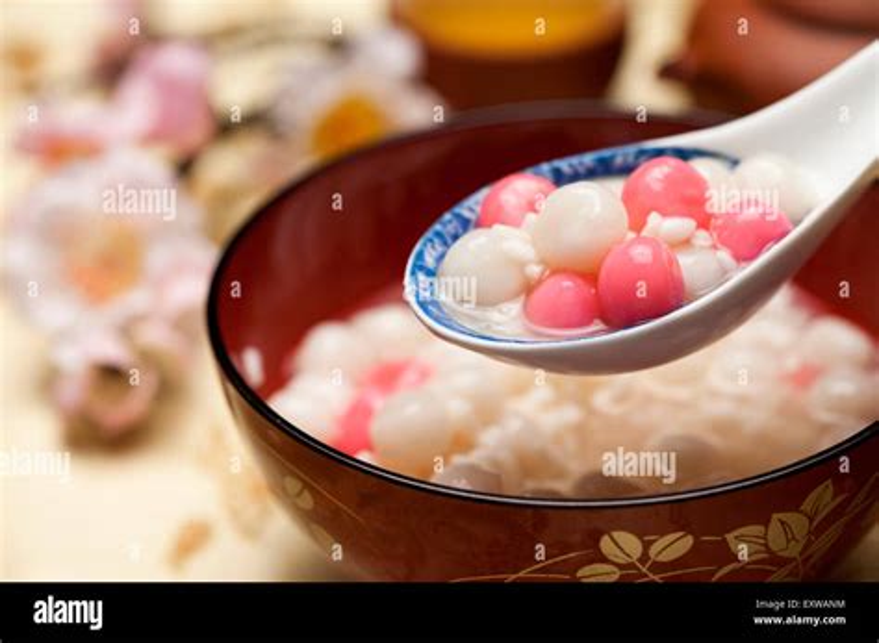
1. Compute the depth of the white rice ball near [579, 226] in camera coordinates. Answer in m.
0.256 metres or so.
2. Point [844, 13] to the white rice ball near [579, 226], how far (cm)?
They're about 11.2 centimetres apart.
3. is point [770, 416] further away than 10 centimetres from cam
yep
